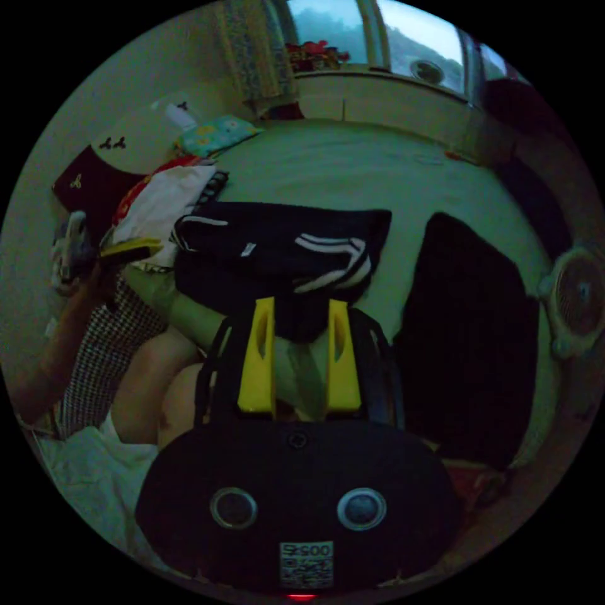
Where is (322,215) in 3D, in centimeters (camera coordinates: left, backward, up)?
(-4.3, -36.6, 20.9)

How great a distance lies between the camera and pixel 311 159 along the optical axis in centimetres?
54.0

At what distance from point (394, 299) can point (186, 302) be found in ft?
1.42

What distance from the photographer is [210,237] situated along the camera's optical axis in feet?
1.23

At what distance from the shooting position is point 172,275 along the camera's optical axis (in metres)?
0.41

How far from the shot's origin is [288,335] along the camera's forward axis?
0.27 metres

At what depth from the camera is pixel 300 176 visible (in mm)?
481

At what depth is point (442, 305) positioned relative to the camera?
0.23m

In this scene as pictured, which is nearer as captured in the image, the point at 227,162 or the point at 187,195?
the point at 187,195

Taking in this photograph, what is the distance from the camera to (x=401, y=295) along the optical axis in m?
0.27

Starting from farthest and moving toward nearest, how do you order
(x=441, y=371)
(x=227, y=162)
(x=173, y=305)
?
(x=227, y=162) → (x=173, y=305) → (x=441, y=371)

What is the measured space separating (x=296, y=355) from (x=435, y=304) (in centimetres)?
23.7

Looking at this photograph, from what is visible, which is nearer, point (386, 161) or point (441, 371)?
point (441, 371)

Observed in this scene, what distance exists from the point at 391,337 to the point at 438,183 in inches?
23.65

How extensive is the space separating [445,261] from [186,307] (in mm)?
542

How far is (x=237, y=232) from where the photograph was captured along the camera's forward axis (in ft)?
1.26

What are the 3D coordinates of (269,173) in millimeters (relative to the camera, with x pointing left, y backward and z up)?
(126, -525, 485)

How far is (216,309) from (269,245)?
0.17 meters

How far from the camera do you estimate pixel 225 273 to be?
345 mm

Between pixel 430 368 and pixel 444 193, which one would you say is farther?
pixel 444 193

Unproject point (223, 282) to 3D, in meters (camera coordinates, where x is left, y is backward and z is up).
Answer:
(0.166, -0.337, 0.051)

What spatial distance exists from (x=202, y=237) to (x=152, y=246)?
0.19m

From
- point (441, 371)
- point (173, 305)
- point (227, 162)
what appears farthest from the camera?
point (227, 162)
